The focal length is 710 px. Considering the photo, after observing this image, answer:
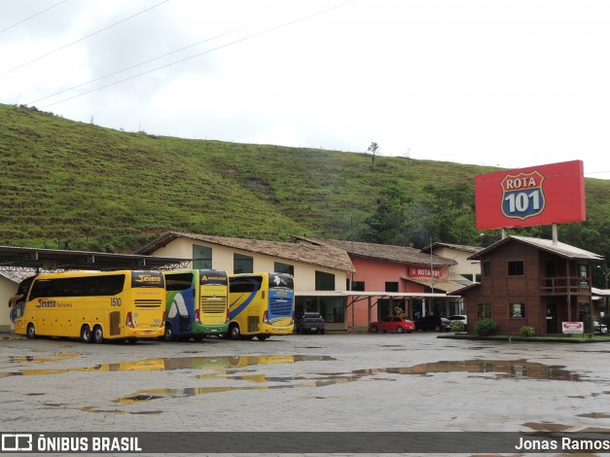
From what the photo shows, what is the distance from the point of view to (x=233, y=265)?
5422 centimetres

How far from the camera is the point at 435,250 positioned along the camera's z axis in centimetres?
7274

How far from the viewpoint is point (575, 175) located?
44993 millimetres

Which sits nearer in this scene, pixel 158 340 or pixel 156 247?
pixel 158 340

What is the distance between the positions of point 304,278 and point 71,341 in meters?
23.0

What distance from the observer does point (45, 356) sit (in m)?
26.1

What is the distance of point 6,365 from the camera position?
22125 millimetres

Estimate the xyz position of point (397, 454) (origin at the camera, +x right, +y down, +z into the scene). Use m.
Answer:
(1.12, 2.75, 8.60)

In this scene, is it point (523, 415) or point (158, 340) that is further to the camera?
point (158, 340)

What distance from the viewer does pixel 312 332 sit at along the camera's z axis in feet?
166

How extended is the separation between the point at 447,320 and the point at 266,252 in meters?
16.4

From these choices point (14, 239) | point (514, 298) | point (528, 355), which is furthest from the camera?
point (14, 239)

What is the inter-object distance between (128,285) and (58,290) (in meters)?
5.57

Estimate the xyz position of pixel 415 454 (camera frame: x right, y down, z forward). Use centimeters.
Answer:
(135, 275, 860)

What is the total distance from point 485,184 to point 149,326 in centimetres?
2777

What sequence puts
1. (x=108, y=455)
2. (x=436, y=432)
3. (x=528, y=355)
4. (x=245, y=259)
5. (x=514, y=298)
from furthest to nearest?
(x=245, y=259) > (x=514, y=298) > (x=528, y=355) > (x=436, y=432) > (x=108, y=455)

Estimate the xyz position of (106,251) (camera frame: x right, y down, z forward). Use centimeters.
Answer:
(-1909, 220, 6813)

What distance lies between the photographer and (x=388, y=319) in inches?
2143

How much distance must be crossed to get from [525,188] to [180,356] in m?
30.0

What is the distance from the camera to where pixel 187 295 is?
3612cm

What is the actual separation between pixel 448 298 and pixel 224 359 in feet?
142

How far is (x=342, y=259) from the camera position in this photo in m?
59.0

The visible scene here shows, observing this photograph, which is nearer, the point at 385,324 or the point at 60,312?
the point at 60,312
